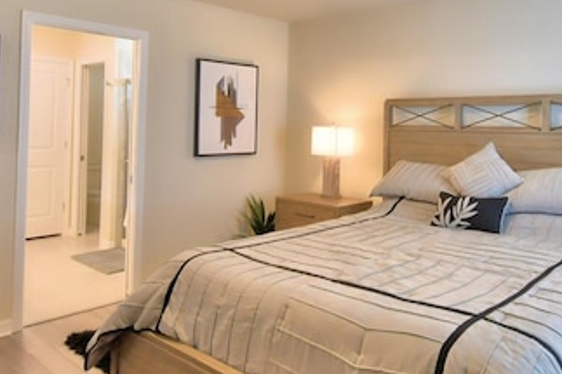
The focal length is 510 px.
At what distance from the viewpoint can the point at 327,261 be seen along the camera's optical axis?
7.71 ft

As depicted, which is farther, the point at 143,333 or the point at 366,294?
the point at 143,333

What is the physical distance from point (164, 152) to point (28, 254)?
2291mm

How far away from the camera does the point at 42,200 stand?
650 cm

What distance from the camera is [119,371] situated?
2683mm

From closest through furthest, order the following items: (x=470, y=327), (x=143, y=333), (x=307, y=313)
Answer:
(x=470, y=327) → (x=307, y=313) → (x=143, y=333)

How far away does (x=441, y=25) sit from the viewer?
12.7 feet

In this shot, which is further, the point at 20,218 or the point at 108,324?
the point at 20,218

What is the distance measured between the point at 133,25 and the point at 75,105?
275 cm

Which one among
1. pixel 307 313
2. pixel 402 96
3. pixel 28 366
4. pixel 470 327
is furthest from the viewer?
pixel 402 96

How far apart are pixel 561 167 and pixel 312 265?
1.91m

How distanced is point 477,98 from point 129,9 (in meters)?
2.76

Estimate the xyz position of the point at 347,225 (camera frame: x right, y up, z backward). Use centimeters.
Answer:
(43, -23, -324)

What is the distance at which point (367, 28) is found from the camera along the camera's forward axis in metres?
4.40

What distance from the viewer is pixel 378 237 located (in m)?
2.88

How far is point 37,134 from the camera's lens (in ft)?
20.8

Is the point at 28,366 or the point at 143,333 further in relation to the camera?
the point at 28,366

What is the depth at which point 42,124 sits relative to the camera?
21.0 ft

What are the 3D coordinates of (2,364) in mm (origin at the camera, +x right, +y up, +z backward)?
(-1540, -972, -3340)

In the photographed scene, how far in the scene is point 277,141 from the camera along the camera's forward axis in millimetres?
5231

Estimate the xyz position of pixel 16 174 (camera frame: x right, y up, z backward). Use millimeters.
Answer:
(-1713, 112, -3690)

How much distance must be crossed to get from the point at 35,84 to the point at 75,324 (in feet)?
11.4

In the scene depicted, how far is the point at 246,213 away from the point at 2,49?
2.40 m
